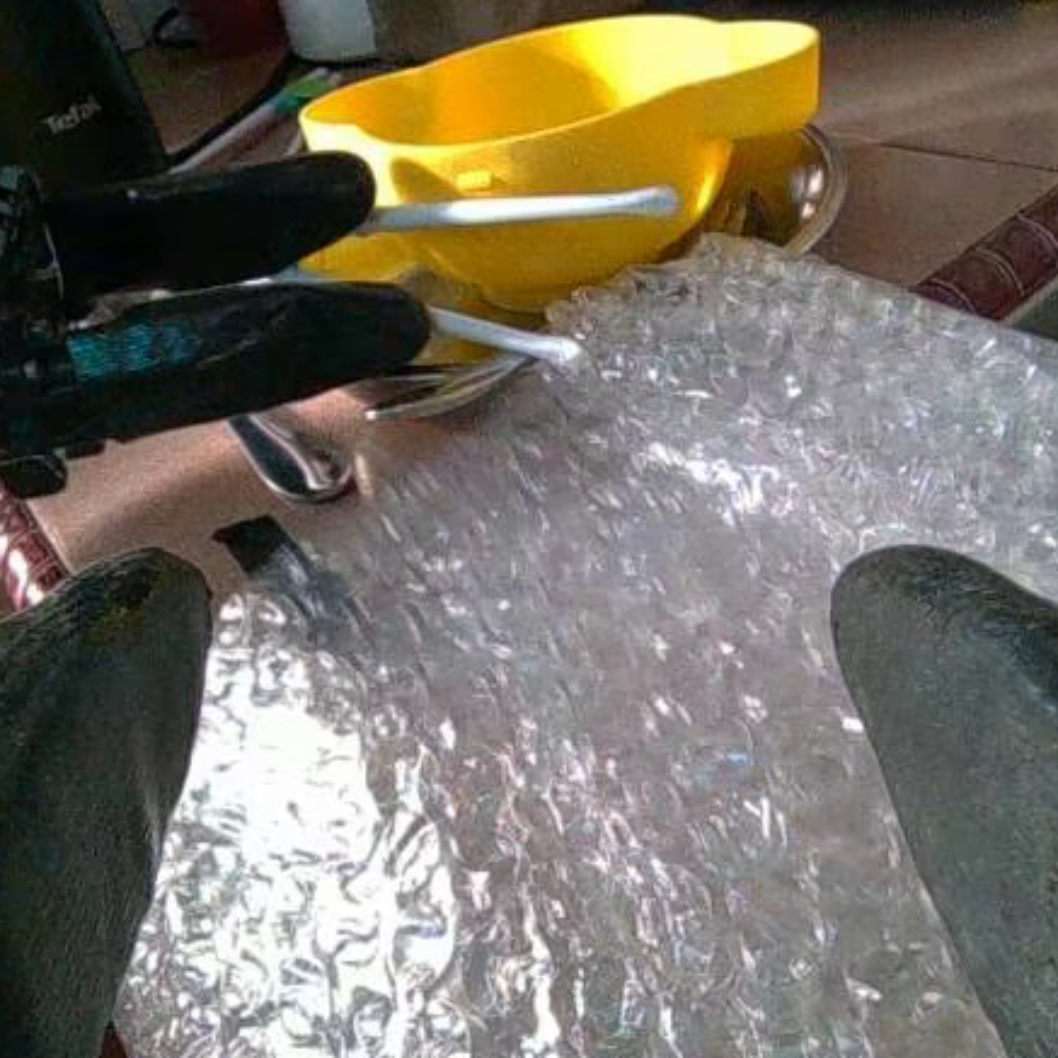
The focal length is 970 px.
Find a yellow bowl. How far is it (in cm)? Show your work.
Pixel: (729, 90)
Endpoints: (419, 203), (816, 83)
Size in pixels = √((816 - 419)² + (203 - 83)²) = 415 px
Real size ≈ 10.2 cm
Distance = focal length × real size / size in pixels = 970 × 10.2 / 415 = 23.8 cm
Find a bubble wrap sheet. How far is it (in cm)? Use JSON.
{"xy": [536, 853], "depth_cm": 12.5}
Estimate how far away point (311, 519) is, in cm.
23.0
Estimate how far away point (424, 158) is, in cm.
23.3
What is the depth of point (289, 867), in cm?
13.9
